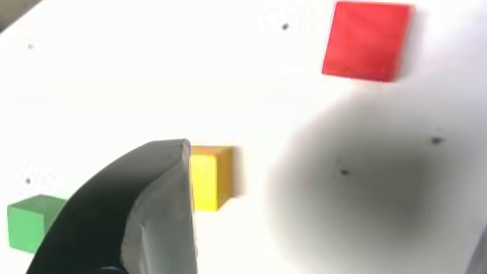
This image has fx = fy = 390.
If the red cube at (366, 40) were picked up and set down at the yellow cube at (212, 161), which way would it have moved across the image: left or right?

left

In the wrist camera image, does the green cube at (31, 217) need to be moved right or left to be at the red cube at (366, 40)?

right

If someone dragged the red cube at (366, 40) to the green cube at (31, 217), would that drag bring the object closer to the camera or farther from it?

farther

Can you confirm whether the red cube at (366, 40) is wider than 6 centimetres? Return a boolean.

false

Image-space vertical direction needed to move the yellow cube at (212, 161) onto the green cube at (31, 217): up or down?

down

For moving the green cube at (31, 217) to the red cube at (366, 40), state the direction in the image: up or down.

up

